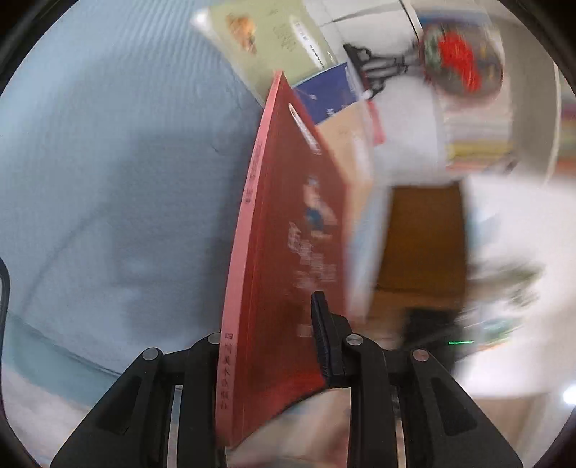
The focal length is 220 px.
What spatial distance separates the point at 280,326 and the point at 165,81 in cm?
17.2

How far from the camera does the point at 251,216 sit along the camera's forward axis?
0.092 m

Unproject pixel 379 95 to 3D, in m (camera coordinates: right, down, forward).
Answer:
(0.235, -0.361, 0.425)

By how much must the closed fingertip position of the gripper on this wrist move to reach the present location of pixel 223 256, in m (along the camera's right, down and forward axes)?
(-0.044, -0.024, 0.027)

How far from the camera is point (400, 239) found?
504mm

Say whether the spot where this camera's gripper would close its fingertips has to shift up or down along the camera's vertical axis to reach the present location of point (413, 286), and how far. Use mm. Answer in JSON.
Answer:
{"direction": "down", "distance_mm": 65}

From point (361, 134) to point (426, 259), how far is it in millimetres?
311

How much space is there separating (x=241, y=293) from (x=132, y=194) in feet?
0.289

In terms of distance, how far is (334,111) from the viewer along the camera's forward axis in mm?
266

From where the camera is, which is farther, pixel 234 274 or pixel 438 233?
pixel 438 233

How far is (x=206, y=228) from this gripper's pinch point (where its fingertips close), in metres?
0.070

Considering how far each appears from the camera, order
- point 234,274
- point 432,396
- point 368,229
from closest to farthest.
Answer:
point 432,396 → point 234,274 → point 368,229

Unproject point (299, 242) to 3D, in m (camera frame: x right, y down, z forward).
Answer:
(0.010, 0.001, 0.146)

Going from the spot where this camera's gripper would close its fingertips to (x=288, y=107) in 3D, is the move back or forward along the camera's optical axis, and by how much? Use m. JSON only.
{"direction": "forward", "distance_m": 0.024}

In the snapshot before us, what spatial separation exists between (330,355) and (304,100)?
24.5 centimetres

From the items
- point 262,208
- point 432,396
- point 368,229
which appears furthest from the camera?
point 368,229

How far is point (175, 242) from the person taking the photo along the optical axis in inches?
5.02

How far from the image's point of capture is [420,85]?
1.147 feet

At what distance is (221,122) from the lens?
0.476 feet

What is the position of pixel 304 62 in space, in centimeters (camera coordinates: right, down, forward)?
(2.5, -22.7, 21.4)

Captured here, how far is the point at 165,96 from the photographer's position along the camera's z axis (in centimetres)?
10.7

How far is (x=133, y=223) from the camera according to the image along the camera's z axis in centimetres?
10.6

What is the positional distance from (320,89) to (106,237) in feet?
0.929

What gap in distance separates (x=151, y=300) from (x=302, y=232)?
0.358 feet

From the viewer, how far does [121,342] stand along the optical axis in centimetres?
9.7

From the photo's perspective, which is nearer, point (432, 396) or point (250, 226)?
point (432, 396)

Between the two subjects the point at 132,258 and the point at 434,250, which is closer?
the point at 132,258
